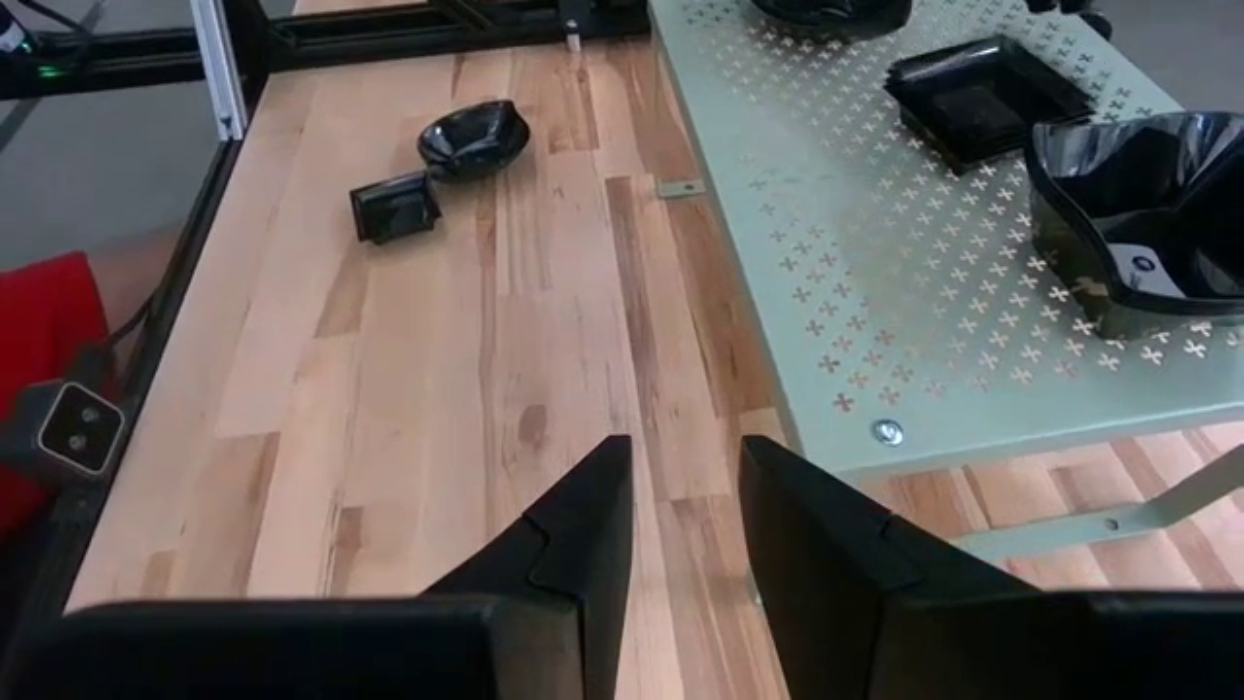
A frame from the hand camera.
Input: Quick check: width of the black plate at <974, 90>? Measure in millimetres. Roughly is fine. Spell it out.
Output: Sixty-five millimetres
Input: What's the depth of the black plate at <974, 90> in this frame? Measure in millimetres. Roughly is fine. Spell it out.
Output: Two hundred eighty-seven millimetres
